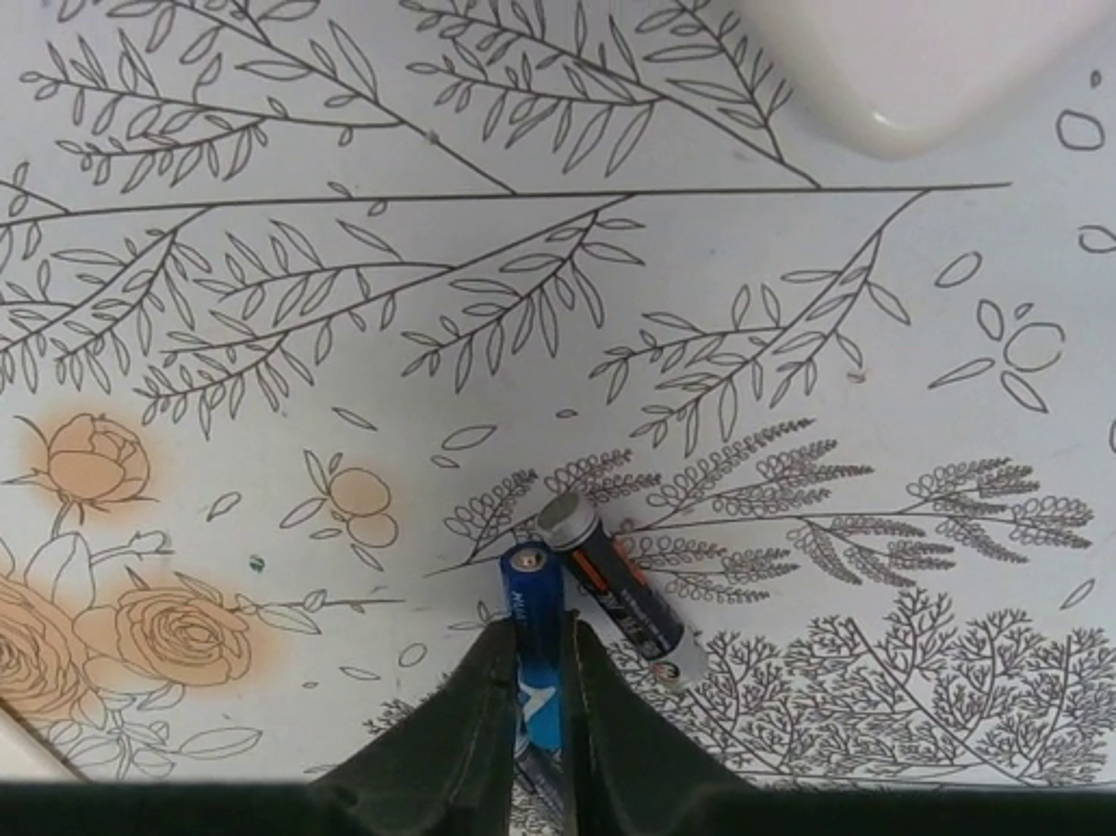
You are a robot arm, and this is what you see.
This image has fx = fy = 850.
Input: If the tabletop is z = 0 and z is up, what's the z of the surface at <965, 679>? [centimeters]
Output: 0.0
